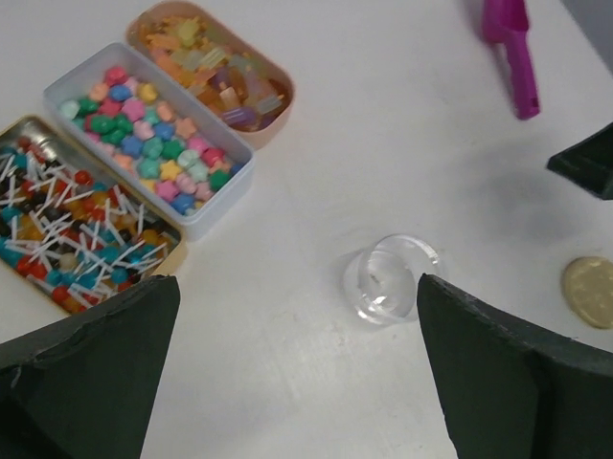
What's the camera depth reading for point (462, 58)? Tell me briefly. Estimated at 56.4 centimetres.
Where along the depth axis is point (196, 56), counting from the camera? Answer in a sentence. It's 45.3 centimetres away.
Is point (194, 354) or point (142, 360) the nearer one? Answer in a sentence. That would be point (142, 360).
What's the depth of point (257, 117) in this frame? Tell me briefly. 45.0 centimetres, roughly.
Let me check the distance from point (194, 354) to point (389, 352). Tell me briefly. About 19.0 centimetres, straight-line.
Please report the distance between the lens and point (5, 414). Answer in a sentence. The camera is 6.3 centimetres from point (5, 414).
Distance of point (389, 352) from the lens? Tell me briefly. Depth: 41.7 centimetres.
